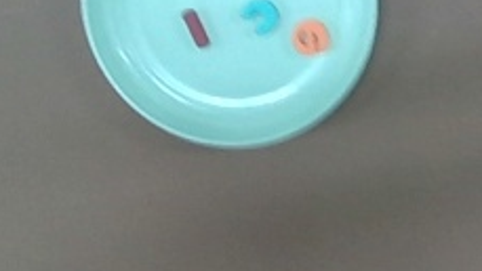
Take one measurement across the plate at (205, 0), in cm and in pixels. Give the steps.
True size ≈ 19.8 cm
Edges: (83, 0), (377, 0)
Apparent size = 377 − 83 = 294 px
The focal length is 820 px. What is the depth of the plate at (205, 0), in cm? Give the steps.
Distance from the camera = focal length × true size ÷ apparent size = 820 × 19.8 ÷ 294 = 55.2 cm
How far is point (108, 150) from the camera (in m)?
0.594
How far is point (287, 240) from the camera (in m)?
0.615
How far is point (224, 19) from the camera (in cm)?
56.8
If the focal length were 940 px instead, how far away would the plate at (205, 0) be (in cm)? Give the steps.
Distance from the camera = focal length × true size ÷ apparent size = 940 × 19.8 ÷ 294 = 63.3 cm
